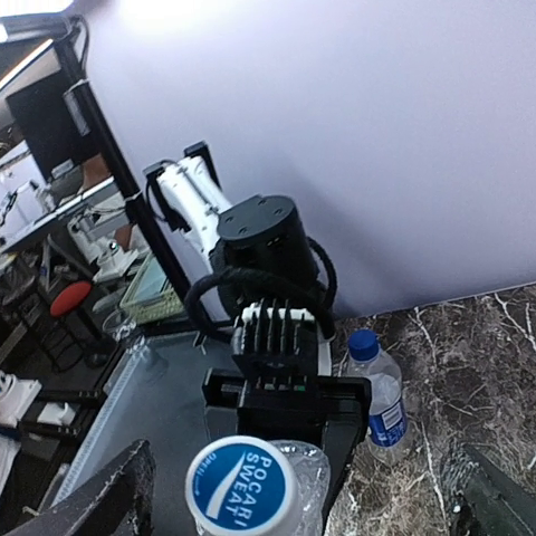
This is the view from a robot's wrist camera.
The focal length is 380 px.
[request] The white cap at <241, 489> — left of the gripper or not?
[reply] yes
